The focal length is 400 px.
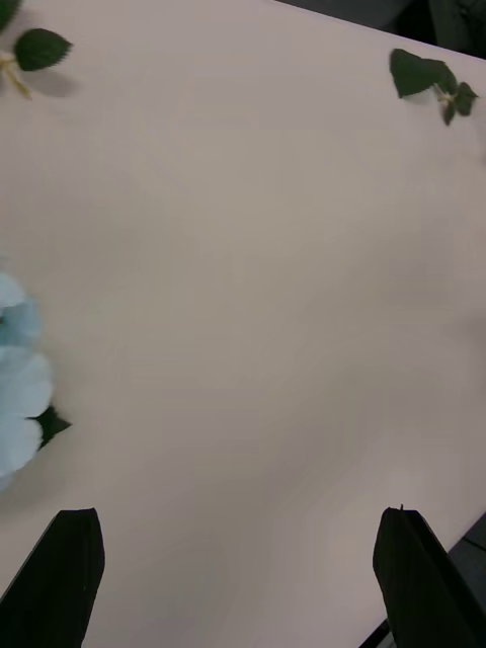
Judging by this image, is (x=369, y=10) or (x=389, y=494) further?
(x=369, y=10)

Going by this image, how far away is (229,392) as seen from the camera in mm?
369

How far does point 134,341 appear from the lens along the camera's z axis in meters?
0.33

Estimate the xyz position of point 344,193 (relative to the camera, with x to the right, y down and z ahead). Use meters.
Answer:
(0.131, -0.165, 0.501)

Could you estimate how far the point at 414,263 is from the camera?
0.56 m

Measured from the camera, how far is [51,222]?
31.1 centimetres

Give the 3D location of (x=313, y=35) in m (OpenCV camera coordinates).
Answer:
(0.096, -0.384, 0.522)

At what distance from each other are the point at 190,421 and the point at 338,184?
34.5 cm

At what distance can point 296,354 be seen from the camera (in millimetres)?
417

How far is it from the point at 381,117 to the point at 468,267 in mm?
270

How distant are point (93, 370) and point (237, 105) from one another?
12.63 inches

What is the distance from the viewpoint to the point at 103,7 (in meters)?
0.37

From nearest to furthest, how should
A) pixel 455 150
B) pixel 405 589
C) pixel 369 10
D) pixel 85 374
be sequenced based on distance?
pixel 405 589 < pixel 85 374 < pixel 455 150 < pixel 369 10

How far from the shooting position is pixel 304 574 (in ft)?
1.25

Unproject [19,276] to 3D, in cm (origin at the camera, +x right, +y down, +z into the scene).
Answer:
(-16.4, -3.5, 29.3)

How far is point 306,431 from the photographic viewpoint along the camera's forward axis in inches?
16.07

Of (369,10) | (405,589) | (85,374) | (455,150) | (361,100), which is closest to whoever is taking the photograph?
(405,589)

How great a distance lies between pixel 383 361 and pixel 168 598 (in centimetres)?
33.8

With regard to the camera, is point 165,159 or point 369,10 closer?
point 165,159

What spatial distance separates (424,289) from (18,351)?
0.51 metres

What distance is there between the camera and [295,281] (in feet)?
1.42

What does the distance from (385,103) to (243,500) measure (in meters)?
0.58
